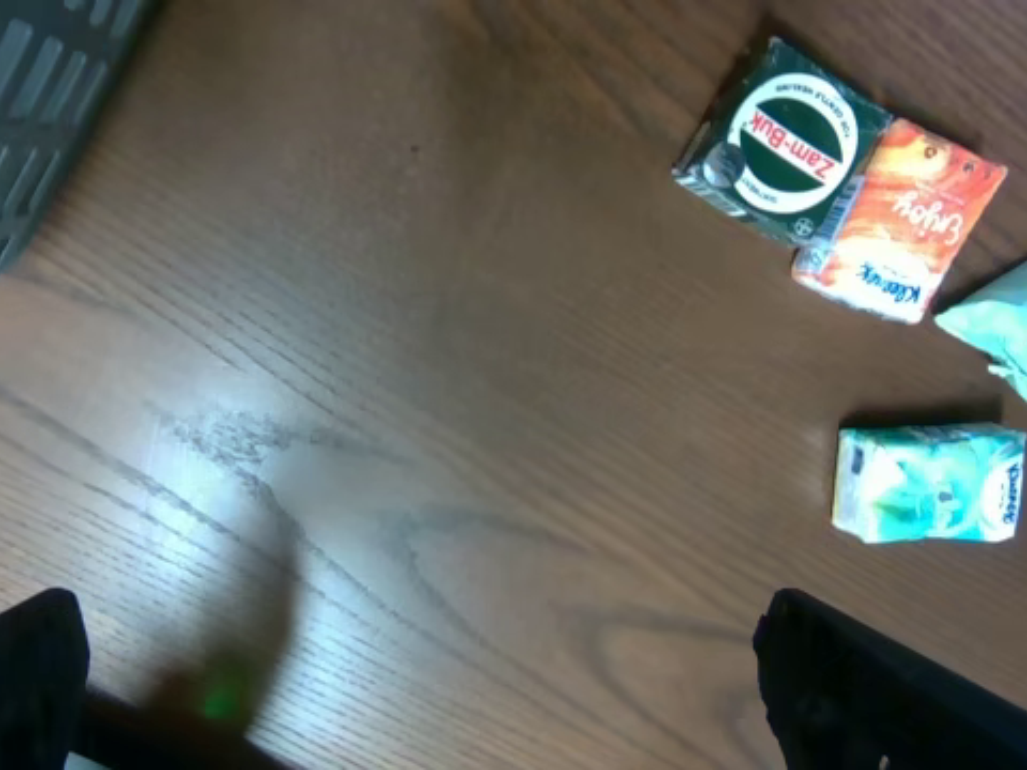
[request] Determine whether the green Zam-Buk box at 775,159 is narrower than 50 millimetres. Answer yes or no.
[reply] No
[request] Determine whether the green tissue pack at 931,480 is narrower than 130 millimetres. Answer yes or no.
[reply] Yes
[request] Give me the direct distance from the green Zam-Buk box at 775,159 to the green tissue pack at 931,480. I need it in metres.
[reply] roughly 0.167 metres
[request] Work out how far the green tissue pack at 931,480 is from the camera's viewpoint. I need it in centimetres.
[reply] Roughly 31.8 centimetres.
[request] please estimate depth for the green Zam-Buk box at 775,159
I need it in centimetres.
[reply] Close to 28.9 centimetres.
